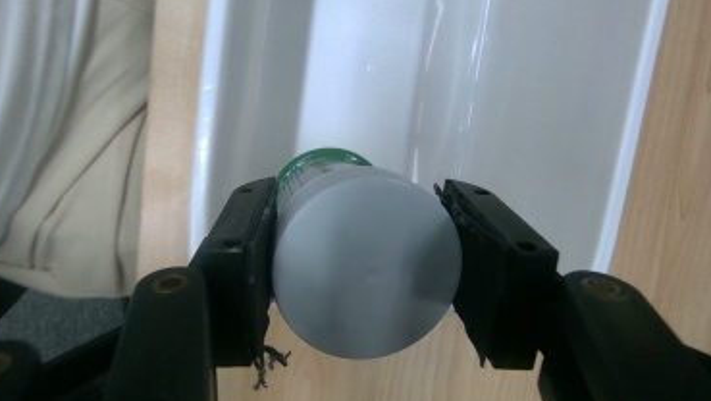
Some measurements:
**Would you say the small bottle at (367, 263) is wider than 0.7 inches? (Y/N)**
Y

